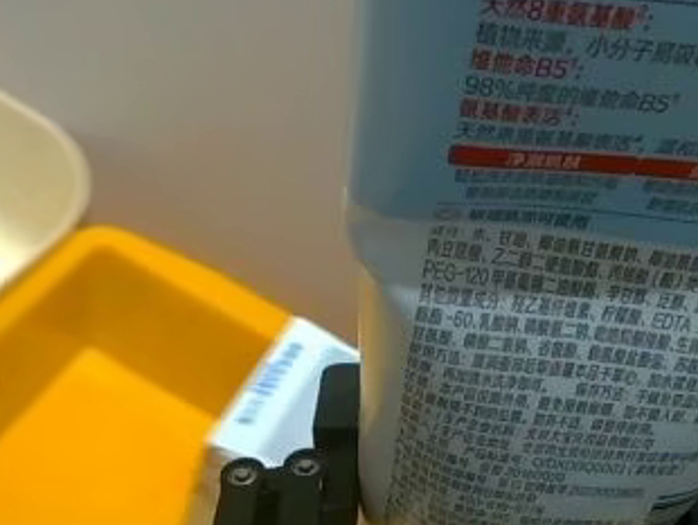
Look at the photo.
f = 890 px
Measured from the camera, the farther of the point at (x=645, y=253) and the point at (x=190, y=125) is the point at (x=190, y=125).
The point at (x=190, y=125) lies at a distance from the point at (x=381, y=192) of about 0.27 metres.
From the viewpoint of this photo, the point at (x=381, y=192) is 0.09 metres away.
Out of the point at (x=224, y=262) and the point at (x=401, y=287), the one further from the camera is the point at (x=224, y=262).
